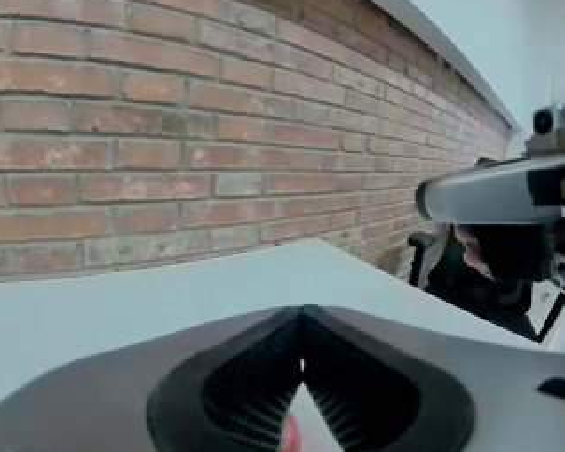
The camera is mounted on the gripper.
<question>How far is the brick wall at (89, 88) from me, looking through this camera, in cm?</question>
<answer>33.4 cm</answer>
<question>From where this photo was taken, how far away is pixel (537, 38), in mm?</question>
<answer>1758 mm</answer>
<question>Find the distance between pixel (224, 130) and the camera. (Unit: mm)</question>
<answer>489 mm</answer>
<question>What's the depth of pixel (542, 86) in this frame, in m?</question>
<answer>1.783 m</answer>
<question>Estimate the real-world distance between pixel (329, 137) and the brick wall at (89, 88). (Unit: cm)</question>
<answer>52.8 cm</answer>
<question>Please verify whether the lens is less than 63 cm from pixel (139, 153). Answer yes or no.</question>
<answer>yes</answer>
